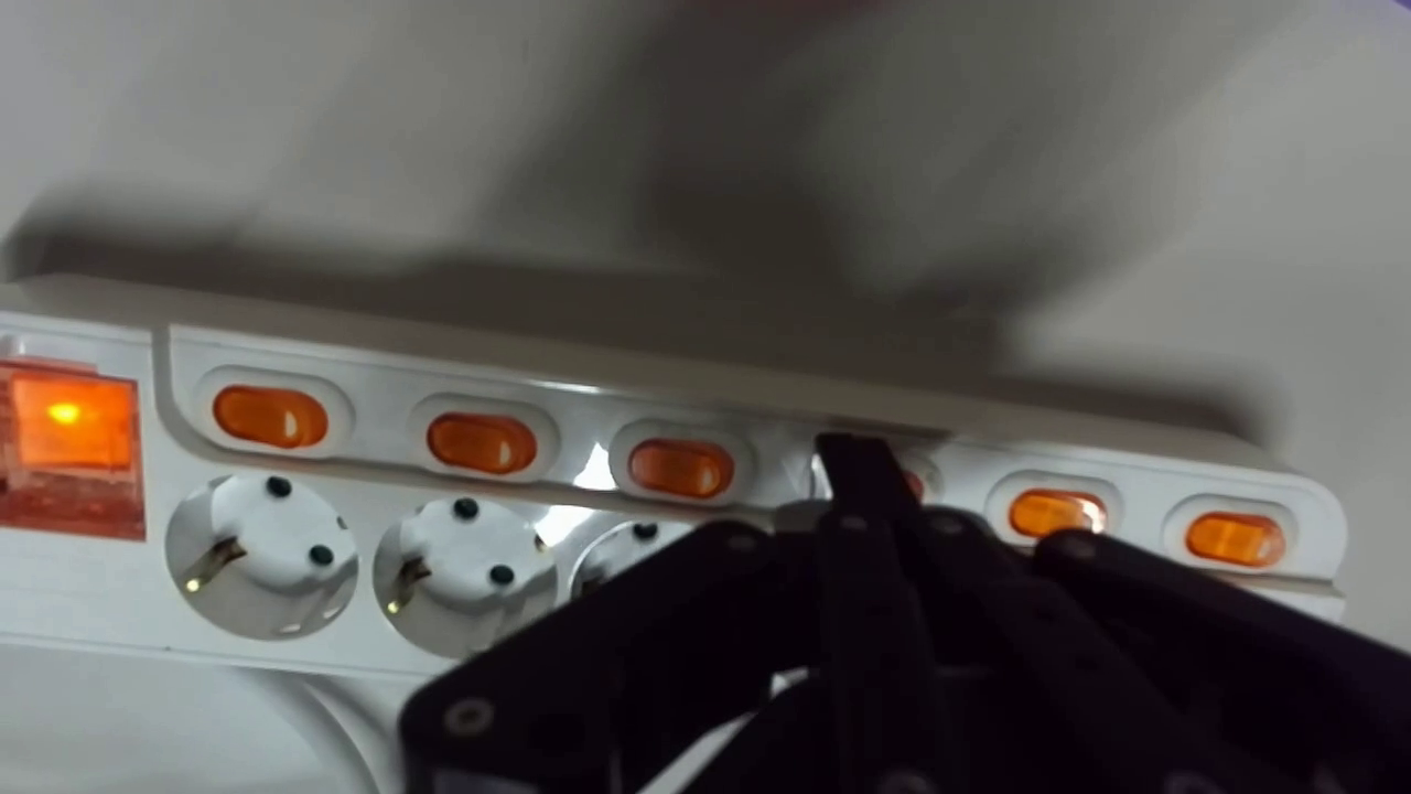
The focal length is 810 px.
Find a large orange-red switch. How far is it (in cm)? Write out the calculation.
Location: (71, 461)
Edge pixels: (72, 369), (72, 533)
Span in the image = 533 − 369 = 164 px
True span ≈ 3.5 cm
Distance = focal length × true span ÷ span in the image = 810 × 3.5 ÷ 164 = 17.3 cm
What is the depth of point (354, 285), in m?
0.19
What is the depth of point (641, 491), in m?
0.17
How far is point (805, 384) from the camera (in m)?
0.19
